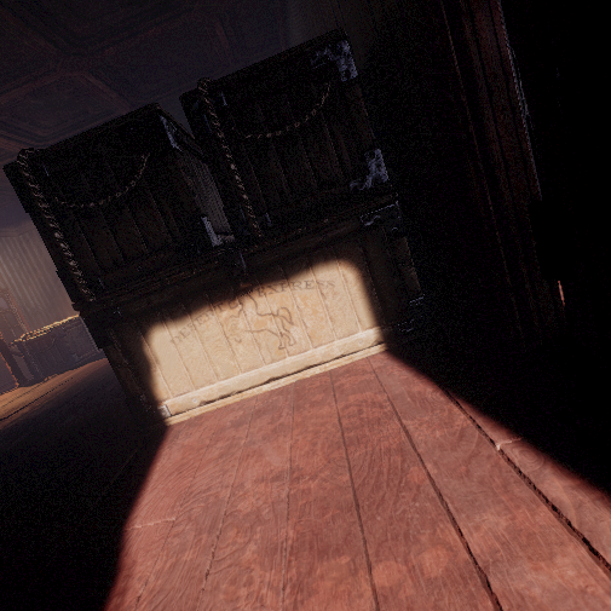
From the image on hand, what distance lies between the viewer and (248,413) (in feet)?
7.34

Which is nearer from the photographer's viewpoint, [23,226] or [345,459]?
[345,459]

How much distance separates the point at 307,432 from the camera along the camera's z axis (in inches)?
69.5

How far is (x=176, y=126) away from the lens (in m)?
2.44

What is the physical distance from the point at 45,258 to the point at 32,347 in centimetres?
514

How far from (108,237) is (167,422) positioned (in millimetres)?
1225

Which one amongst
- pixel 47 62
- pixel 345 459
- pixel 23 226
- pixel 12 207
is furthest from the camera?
pixel 23 226

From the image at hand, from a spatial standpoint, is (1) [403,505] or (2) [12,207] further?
(2) [12,207]

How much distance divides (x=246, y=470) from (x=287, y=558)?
0.59m

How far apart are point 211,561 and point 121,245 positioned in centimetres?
186

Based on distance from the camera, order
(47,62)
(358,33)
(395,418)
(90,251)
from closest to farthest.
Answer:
(395,418)
(90,251)
(358,33)
(47,62)

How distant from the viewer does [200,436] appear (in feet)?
7.09

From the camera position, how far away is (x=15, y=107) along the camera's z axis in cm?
571

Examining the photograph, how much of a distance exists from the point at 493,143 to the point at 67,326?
8.60m

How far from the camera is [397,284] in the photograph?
239cm

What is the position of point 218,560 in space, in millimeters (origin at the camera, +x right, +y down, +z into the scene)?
(-275, 809, 1170)

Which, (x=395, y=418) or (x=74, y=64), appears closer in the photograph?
(x=395, y=418)

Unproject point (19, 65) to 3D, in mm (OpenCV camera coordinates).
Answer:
(-3523, -2931, 4933)

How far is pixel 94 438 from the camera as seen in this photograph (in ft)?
9.18

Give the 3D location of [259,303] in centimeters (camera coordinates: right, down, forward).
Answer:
(-29, -1, 241)

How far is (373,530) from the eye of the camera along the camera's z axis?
42.4 inches

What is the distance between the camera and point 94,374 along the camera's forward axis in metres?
5.81

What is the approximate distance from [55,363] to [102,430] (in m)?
6.05
